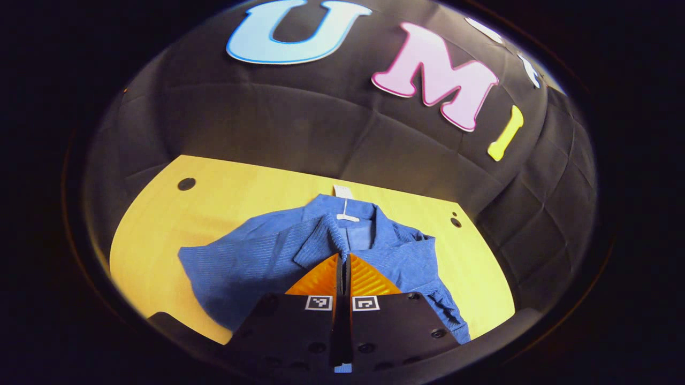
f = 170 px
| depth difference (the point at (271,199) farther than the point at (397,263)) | 100 mm |
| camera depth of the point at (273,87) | 268 mm |
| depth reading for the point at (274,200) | 379 mm |
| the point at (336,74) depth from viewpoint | 268 mm |
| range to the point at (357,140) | 413 mm |
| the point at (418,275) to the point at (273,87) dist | 515 mm |
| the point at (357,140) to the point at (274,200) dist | 266 mm |
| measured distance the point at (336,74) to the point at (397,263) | 442 mm |
